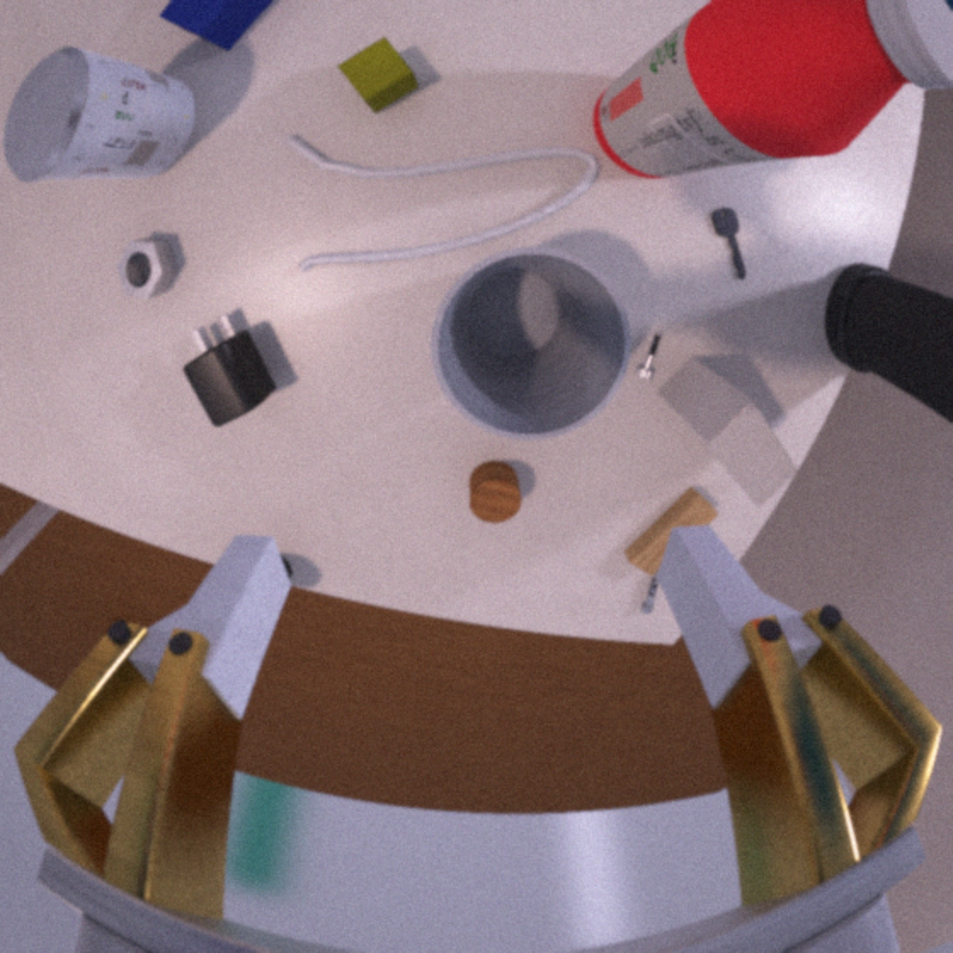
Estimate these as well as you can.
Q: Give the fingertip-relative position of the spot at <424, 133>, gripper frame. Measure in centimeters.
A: 2.5 cm left, 12.5 cm up, 20.4 cm forward.
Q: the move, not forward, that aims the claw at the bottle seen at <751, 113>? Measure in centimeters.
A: 8.6 cm right, 11.2 cm up.
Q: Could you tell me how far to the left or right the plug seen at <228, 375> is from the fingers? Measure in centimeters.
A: 14.4 cm left.
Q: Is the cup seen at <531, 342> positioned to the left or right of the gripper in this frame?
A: Right.
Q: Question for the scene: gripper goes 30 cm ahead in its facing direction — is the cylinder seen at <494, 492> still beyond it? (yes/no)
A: No.
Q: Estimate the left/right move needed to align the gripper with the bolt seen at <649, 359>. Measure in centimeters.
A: 11.7 cm right.
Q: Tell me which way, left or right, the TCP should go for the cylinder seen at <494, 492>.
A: Right.
